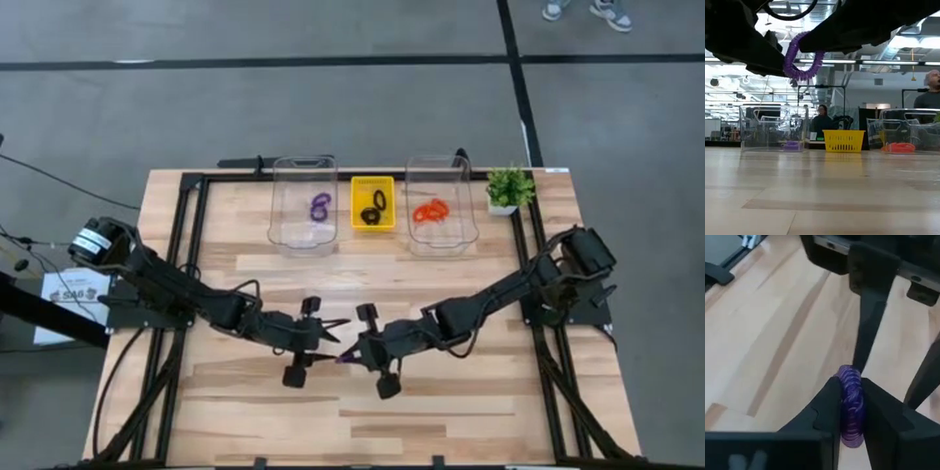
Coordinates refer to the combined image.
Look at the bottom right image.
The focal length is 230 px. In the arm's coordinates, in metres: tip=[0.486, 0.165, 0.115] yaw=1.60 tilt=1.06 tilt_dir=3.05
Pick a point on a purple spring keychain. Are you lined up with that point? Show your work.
Purple spring keychain: at (851, 407)
Where the gripper would land if lowered straight down: (850, 385)
Gap right in the picture ≈ -0.004 m
Gap up in the picture ≈ -0.017 m
Picture right, in the arm's axes = (cos(yaw), sin(yaw)) = (cos(1.60), sin(1.60)) = (-0.029, 1.000)
Picture up, in the arm's axes = (-sin(yaw), cos(yaw)) = (-1.000, -0.029)
Move = gap right · picture right + gap up · picture up = -0.004 · (-0.029, 1.000) + (-0.017) · (-1.000, -0.029) = (0.017, -0.004) m
Target = tip + move = (0.486, 0.165) + (0.017, -0.004) = (0.503, 0.161) m
Length of the move = √(0.017² + (-0.004)²) = 0.017 m
Lined up (within 0.02 m)? 0.017 < 0.02, so yes
